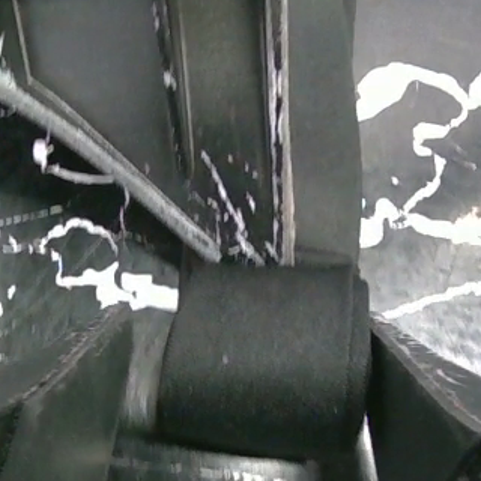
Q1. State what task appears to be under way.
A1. Gripping or rolling black strap-like material

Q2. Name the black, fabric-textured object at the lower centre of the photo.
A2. It looks like a thick roll of black fabric or strap material.

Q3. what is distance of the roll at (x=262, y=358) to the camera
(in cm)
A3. 12.8 centimetres

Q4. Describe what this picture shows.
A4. A black, fabric-like roll sits between dark gripper fingers, with black strips behind it and a dark surface with irregular white markings around it.

